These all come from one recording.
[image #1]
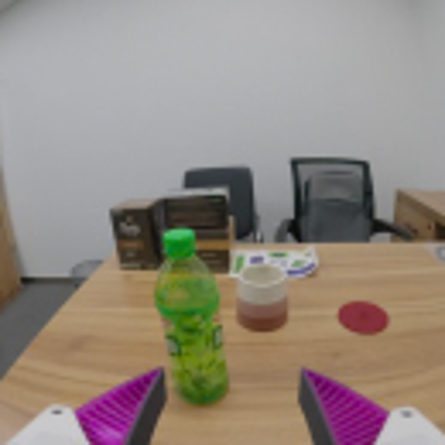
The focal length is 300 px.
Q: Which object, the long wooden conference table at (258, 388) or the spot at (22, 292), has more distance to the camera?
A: the spot at (22, 292)
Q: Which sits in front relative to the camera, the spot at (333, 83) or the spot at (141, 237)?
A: the spot at (141, 237)
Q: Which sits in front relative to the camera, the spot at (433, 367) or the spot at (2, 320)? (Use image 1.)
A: the spot at (433, 367)
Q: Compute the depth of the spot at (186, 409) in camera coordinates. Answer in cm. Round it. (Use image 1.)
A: 29 cm
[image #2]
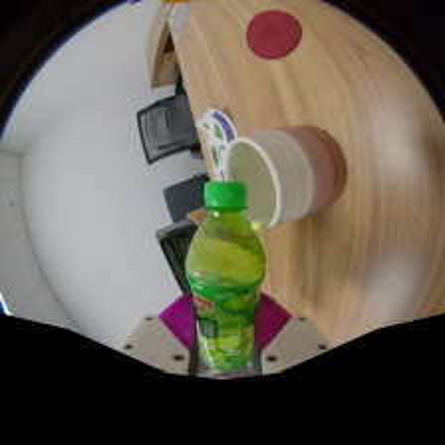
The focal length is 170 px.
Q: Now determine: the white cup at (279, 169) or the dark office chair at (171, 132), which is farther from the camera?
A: the dark office chair
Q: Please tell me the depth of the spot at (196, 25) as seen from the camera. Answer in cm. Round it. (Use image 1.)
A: 156 cm
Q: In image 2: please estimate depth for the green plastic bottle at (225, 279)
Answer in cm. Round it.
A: 9 cm
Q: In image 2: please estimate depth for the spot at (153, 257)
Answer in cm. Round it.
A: 150 cm
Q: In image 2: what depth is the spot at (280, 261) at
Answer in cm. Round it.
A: 27 cm
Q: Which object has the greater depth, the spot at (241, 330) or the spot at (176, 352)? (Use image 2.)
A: the spot at (241, 330)
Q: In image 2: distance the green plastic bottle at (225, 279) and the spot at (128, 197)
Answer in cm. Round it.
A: 150 cm
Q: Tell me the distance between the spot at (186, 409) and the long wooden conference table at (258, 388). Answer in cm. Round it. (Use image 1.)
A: 9 cm
